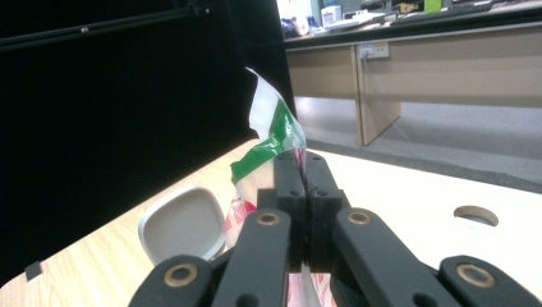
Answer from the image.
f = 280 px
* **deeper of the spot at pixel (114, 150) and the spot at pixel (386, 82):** The spot at pixel (386, 82).
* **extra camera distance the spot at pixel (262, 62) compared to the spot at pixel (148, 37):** 0.418 m.
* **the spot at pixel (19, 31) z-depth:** 0.938 m.
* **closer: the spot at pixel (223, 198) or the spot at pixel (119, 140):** The spot at pixel (223, 198).
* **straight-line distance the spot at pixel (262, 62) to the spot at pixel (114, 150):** 0.897 m.
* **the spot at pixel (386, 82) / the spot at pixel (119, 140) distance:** 1.519 m.
